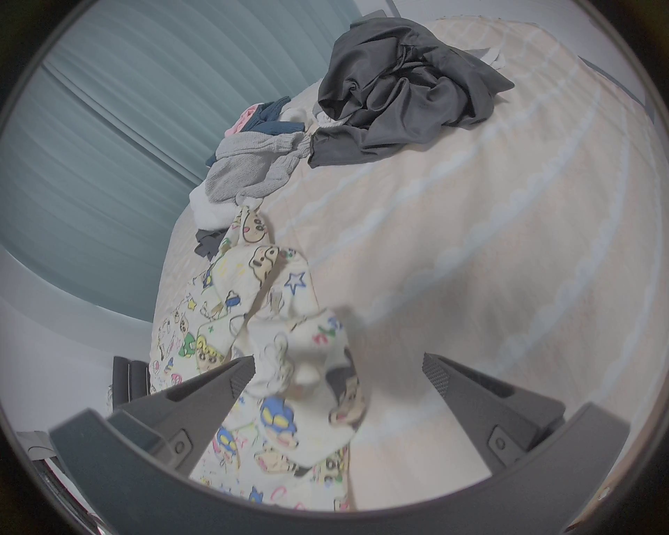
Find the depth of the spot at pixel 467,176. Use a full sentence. Relative to the camera, the spot at pixel 467,176 sits at a depth of 0.128 m.
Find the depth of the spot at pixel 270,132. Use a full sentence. Relative to the camera, the spot at pixel 270,132 sits at a depth of 0.272 m.
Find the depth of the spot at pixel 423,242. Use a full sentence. Relative to the camera, the spot at pixel 423,242 sits at a depth of 0.133 m.
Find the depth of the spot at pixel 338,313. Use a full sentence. Relative to the camera, the spot at pixel 338,313 sits at a depth of 0.145 m.
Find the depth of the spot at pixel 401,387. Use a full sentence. Relative to the camera, the spot at pixel 401,387 sits at a depth of 0.102 m.
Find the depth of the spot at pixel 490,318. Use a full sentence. Relative to the camera, the spot at pixel 490,318 sits at a depth of 0.090 m.
